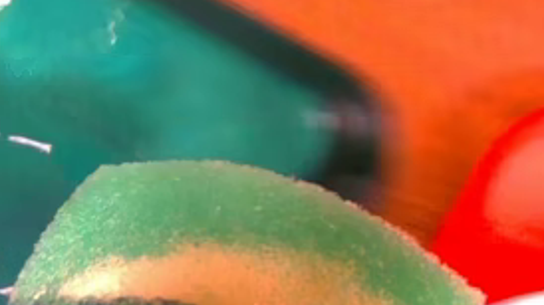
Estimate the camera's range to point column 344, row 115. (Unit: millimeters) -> ~199 mm.
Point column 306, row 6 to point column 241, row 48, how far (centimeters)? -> ~2.2 cm.
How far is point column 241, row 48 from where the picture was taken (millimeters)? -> ~191 mm.
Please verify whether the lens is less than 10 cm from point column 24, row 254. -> Nope.
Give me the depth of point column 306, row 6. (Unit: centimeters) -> ~19.2 cm.
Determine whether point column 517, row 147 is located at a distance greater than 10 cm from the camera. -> Yep.
